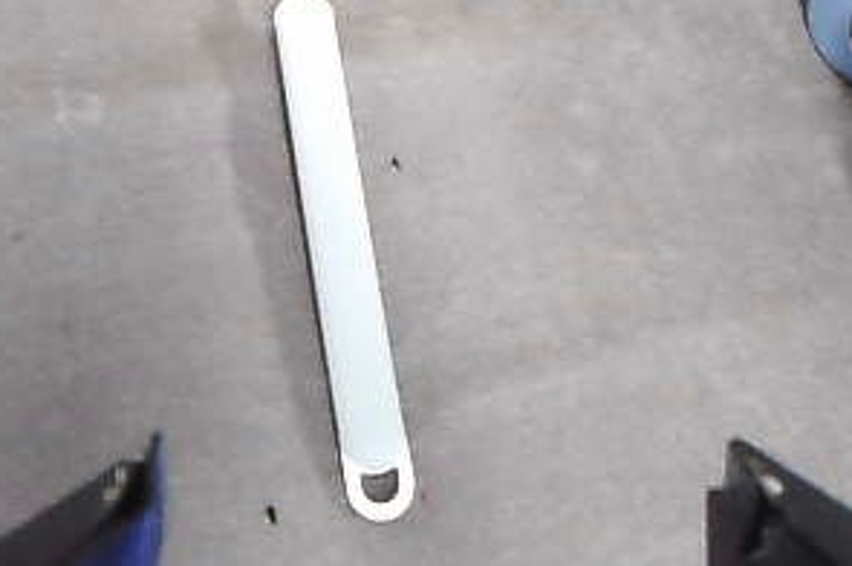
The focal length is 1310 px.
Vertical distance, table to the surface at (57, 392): 0.0 cm
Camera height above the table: 35.5 cm
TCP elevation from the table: 22.9 cm
